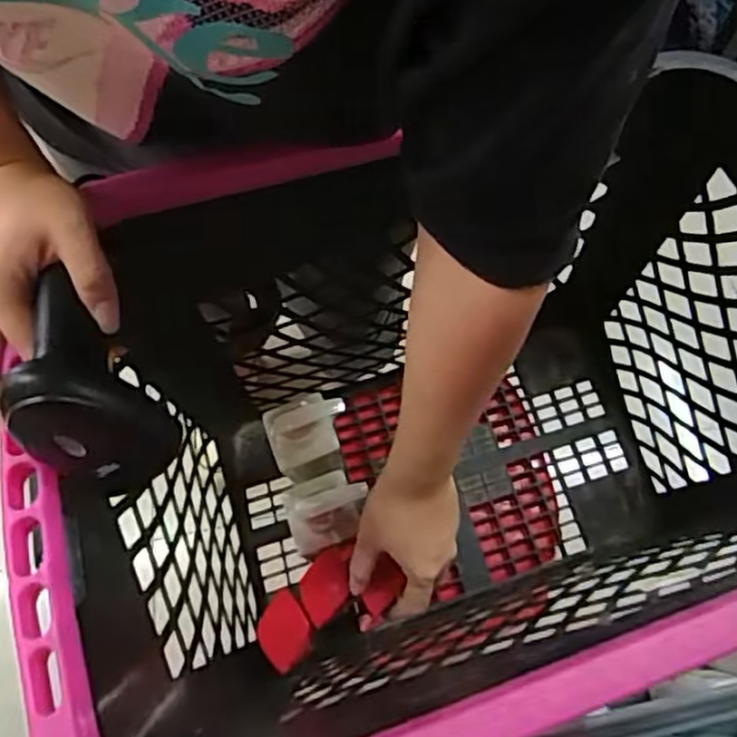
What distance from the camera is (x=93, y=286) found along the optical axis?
0.41 metres

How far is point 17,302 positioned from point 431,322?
237 millimetres

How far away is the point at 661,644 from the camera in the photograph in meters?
0.38

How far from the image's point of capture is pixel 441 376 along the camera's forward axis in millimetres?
424

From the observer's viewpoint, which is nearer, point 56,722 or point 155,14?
point 155,14

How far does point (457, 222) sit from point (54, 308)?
9.10 inches

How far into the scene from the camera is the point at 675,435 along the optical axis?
0.74 m

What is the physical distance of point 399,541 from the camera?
54.8 cm

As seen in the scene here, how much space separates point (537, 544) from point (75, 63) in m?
0.69

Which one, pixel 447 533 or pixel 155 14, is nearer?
pixel 155 14

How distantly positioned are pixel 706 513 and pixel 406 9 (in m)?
0.64

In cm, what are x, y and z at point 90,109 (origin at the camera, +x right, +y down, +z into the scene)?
(-15.1, -14.2, 36.7)

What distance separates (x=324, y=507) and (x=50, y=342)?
30.5 centimetres

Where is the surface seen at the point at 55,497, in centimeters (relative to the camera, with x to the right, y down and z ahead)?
(-16.9, 6.5, 41.1)

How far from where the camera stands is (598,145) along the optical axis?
0.925 feet

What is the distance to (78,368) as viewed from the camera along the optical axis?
386 mm

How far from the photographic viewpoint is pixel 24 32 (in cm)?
31.6

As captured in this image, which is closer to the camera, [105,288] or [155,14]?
[155,14]

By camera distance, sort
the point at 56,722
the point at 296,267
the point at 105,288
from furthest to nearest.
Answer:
the point at 296,267, the point at 105,288, the point at 56,722

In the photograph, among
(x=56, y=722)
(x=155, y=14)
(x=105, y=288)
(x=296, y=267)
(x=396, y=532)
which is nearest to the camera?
(x=155, y=14)

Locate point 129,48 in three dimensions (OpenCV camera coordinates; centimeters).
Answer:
(-12.1, -16.3, 33.6)

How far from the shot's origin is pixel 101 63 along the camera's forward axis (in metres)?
0.34

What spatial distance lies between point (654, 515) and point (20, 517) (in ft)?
2.13
